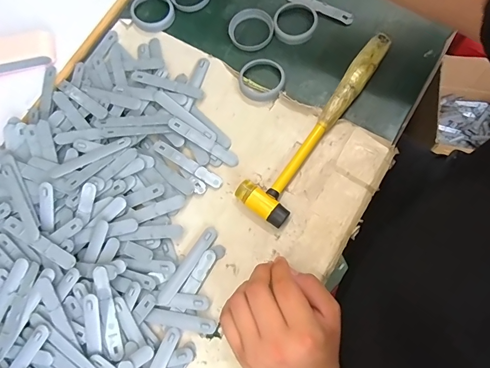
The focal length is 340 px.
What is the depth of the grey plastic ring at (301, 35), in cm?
45.0
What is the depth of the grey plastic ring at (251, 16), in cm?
45.1
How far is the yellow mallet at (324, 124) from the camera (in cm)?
40.2
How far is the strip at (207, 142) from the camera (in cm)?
41.3
